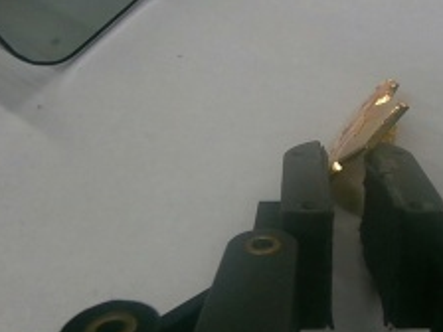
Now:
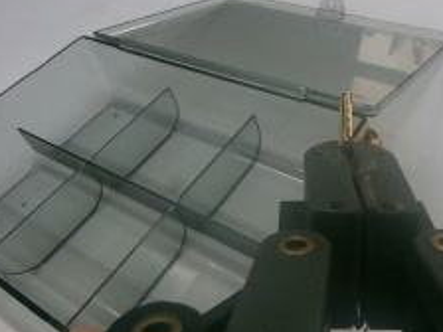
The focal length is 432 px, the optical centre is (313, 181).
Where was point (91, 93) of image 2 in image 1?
out of view
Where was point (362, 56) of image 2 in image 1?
out of view
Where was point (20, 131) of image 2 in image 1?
out of view
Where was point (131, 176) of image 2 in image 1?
out of view
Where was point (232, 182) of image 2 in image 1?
out of view
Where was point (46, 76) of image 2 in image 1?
out of view
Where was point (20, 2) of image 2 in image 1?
out of view
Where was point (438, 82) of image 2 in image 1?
out of view
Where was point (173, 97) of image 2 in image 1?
out of view
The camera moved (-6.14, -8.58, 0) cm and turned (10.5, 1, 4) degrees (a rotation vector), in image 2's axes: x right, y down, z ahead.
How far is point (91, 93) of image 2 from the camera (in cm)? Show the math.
Same point in image 1: out of view, so can't triangulate
Depth by eye ≈ 25.6 cm
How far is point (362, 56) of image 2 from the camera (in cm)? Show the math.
Same point in image 1: out of view, so can't triangulate
Depth by eye ≈ 27.1 cm
